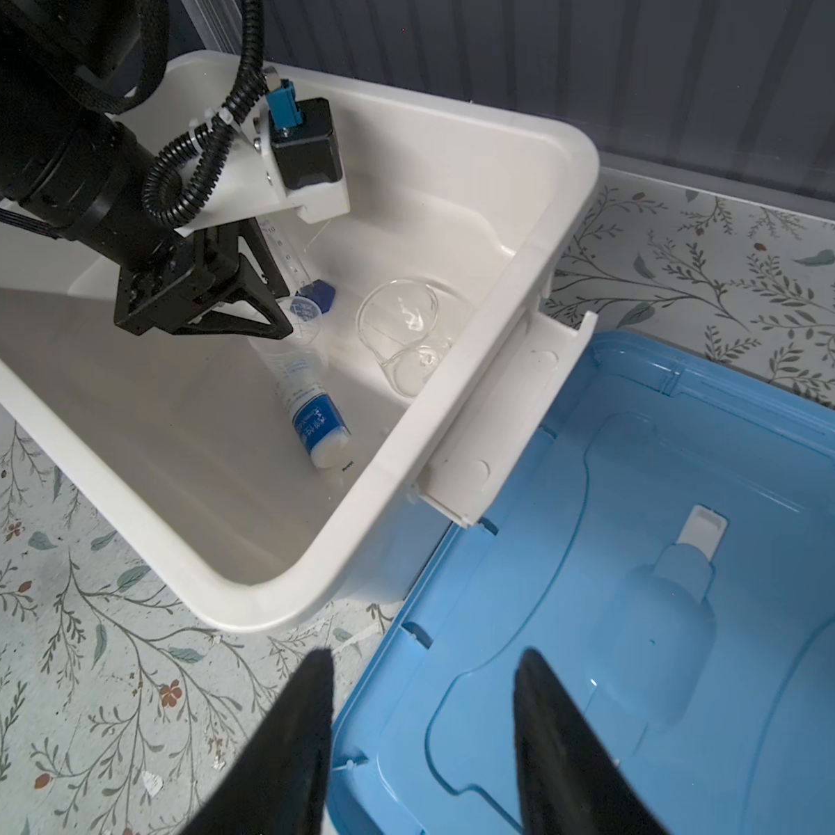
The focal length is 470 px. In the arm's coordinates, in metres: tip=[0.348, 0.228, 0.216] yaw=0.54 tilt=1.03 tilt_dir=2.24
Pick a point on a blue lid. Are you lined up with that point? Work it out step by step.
Blue lid: at (774, 676)
Spot straight below the gripper: (489, 698)
Offset right in the image ≈ 0.147 m
Offset up in the image ≈ 0.008 m
Image right, in the arm's axes = (cos(yaw), sin(yaw)) = (cos(0.54), sin(0.54)) = (0.858, 0.514)
Image up, in the arm's axes = (-sin(yaw), cos(yaw)) = (-0.514, 0.858)
Move = offset right × image right + offset up × image up = 0.147 × (0.858, 0.514) + 0.008 × (-0.514, 0.858) = (0.122, 0.082) m
Goal = tip + move = (0.348, 0.228) + (0.122, 0.082) = (0.470, 0.310) m
Distance to move = √(0.122² + 0.082²) = 0.147 m
Lined up (within 0.02 m)? 0.147 ≥ 0.02, so no
